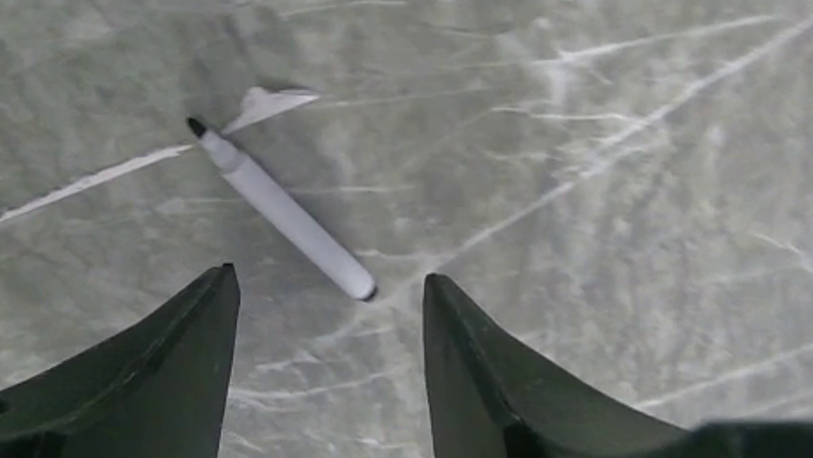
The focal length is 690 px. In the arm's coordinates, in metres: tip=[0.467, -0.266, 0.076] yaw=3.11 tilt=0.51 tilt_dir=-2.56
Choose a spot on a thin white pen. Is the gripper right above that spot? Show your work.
Thin white pen: at (237, 165)
Going straight down, the gripper lands at: (250, 157)
Error right in the image ≈ -0.004 m
Error up in the image ≈ -0.002 m
Image right, in the arm's axes = (cos(yaw), sin(yaw)) = (cos(3.11), sin(3.11)) = (-1.000, 0.032)
Image up, in the arm's axes = (-sin(yaw), cos(yaw)) = (-0.032, -1.000)
Move = error right × image right + error up × image up = -0.004 × (-1.000, 0.032) + (-0.002) × (-0.032, -1.000) = (0.004, 0.002) m
Goal = tip + move = (0.467, -0.266) + (0.004, 0.002) = (0.471, -0.264) m
Length of the move = √(0.004² + 0.002²) = 0.004 m
Lined up (within 0.02 m)? 0.004 < 0.02, so yes
